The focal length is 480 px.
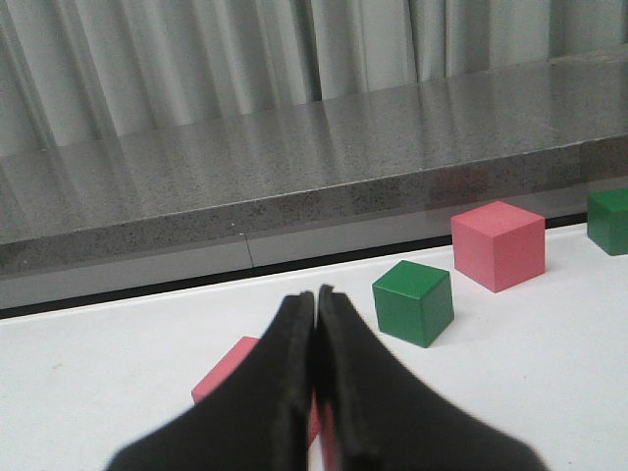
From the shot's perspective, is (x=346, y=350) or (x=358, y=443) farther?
(x=346, y=350)

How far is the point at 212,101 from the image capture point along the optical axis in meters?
1.076

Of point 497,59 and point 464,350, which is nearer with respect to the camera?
point 464,350

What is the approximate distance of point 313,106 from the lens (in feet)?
3.285

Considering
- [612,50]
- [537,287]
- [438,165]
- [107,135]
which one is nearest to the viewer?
[537,287]

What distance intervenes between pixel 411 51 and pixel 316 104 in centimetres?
22.6

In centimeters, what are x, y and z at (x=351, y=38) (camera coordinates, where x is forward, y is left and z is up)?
(101.0, -7.7, 36.6)

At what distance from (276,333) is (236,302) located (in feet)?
1.446

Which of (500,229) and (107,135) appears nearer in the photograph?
(500,229)

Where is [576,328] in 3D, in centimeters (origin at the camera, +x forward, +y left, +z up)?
(39.1, -21.1, -9.2)

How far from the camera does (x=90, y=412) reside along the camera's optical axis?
40.9cm

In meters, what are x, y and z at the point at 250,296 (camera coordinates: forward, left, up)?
(0.531, 0.071, -0.092)

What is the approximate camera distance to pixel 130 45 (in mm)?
1017

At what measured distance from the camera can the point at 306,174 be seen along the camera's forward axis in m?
0.580

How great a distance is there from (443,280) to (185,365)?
243 mm

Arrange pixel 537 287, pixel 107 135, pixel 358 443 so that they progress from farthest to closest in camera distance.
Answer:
1. pixel 107 135
2. pixel 537 287
3. pixel 358 443

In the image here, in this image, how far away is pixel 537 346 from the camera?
1.247ft

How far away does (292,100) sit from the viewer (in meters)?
1.051

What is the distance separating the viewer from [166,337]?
0.491 meters

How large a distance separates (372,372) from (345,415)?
0.035ft

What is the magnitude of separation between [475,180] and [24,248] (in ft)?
1.668

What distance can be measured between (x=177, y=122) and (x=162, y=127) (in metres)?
0.052

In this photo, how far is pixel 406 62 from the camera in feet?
3.306
